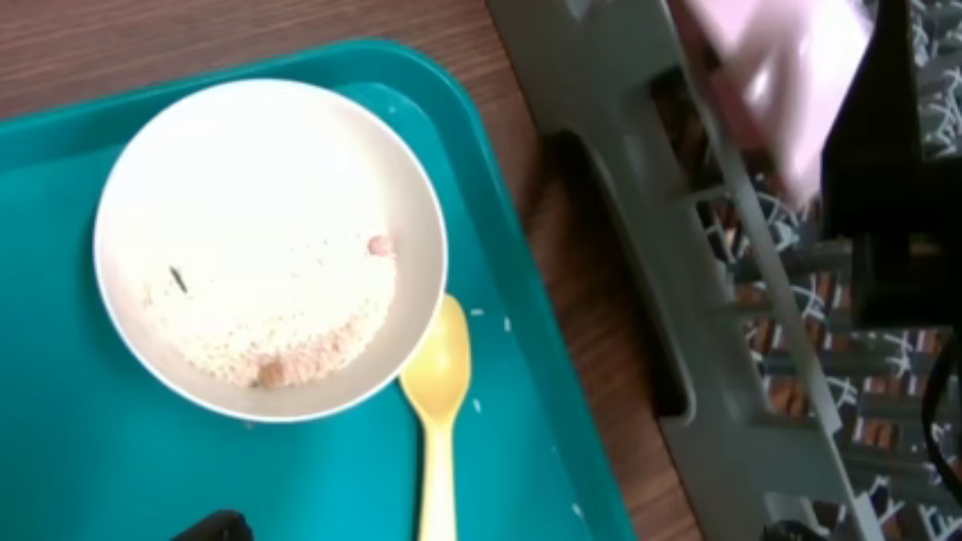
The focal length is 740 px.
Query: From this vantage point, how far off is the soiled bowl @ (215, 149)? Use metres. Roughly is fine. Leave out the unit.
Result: 0.27
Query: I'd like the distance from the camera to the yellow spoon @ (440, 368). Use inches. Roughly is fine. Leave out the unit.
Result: 12
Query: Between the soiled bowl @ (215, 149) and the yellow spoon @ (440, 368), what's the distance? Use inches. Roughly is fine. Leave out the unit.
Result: 5
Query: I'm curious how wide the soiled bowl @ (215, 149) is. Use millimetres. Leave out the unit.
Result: 119
